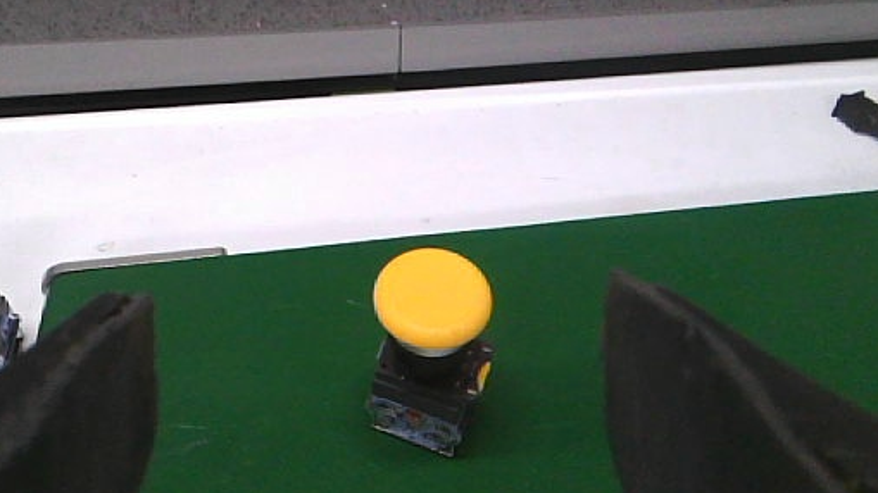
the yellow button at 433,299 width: 3.6 cm
